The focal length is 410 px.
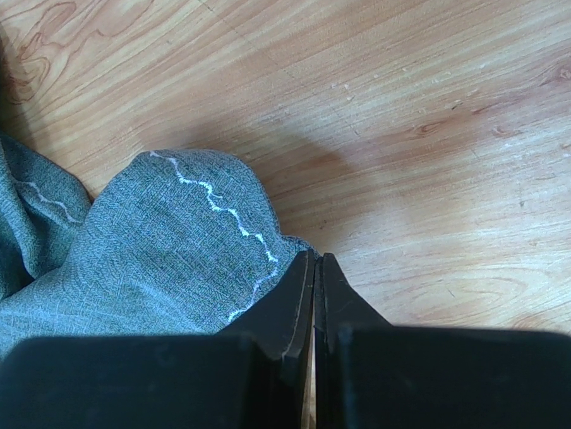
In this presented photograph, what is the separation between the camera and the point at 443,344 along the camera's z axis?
0.107 ft

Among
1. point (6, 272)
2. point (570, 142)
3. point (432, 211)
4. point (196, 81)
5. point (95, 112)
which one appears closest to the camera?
point (570, 142)

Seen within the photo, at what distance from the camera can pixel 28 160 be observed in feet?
0.84

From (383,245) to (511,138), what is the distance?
0.238 feet

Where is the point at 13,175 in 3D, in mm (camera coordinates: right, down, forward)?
(-163, -23, 255)

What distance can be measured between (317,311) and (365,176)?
106 mm

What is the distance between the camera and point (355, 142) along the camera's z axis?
0.18 metres

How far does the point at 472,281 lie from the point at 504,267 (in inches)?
0.61

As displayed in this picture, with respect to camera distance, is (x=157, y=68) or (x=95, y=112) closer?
(x=157, y=68)

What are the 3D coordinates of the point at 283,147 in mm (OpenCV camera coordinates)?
(-1, -32, 195)

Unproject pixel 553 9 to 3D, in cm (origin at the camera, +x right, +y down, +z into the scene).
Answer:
(9.5, -7.3, 13.7)

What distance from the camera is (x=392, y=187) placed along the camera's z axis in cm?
18.1

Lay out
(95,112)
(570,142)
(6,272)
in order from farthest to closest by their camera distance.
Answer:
(6,272) > (95,112) > (570,142)

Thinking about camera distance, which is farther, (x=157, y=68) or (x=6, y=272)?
(x=6, y=272)

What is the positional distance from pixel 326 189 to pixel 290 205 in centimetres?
2.1

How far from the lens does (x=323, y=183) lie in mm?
193

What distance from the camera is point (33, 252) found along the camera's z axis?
26.0 centimetres

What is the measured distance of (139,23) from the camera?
202 mm

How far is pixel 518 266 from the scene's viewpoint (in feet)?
0.56

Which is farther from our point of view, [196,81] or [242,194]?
[196,81]

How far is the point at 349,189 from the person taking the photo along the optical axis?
18.9 centimetres

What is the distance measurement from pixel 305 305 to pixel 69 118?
20.8cm

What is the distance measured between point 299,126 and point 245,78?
1.34 inches
